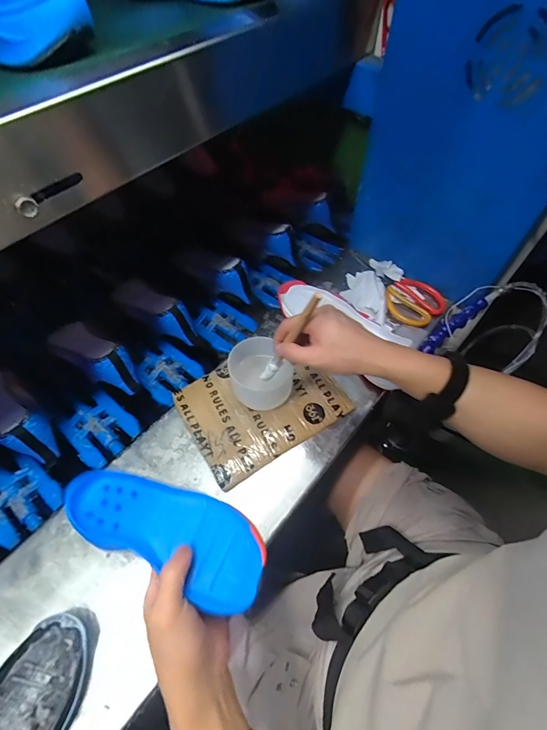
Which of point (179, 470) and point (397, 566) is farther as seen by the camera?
point (179, 470)

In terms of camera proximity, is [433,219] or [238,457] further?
[433,219]

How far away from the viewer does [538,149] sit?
61.2cm

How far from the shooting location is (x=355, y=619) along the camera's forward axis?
0.37 metres

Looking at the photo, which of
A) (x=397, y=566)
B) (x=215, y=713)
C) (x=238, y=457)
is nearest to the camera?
(x=215, y=713)

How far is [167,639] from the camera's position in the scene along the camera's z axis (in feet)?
0.97

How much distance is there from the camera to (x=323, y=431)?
0.53 m

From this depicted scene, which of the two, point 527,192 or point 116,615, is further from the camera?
point 527,192

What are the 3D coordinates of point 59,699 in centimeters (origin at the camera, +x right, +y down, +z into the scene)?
(-22.0, 34.3, 35.9)

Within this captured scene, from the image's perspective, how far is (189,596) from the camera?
0.32m

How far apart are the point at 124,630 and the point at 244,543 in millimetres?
210

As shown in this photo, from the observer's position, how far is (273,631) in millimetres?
505

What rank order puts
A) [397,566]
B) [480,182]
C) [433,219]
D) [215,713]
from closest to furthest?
[215,713], [397,566], [480,182], [433,219]

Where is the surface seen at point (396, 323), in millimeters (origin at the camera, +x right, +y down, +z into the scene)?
(228, -77, 647)

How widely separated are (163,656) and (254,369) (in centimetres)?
35.3

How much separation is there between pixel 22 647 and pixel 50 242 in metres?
0.76

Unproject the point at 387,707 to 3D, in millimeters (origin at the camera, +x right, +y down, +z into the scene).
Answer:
(89, 268, 273)

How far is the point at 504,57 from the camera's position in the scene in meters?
0.36

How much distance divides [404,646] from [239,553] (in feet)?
0.52

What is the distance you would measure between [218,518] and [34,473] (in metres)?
0.36

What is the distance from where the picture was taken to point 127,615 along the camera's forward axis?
1.357 ft

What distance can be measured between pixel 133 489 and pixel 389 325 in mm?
496

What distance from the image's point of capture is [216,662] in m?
0.31
